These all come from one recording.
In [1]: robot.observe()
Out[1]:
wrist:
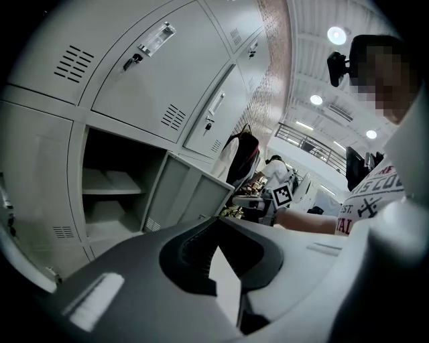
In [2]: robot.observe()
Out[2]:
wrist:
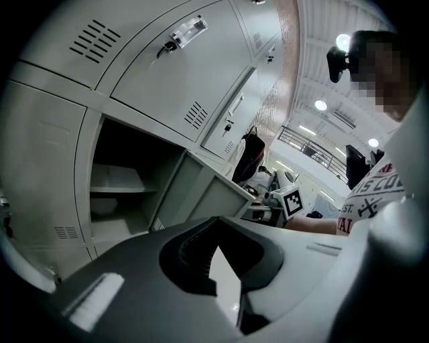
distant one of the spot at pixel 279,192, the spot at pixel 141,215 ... The spot at pixel 141,215
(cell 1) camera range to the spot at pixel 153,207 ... 38 centimeters
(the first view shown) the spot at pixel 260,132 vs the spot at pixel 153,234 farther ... The spot at pixel 260,132
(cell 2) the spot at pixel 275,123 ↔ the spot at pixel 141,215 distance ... 377 centimeters
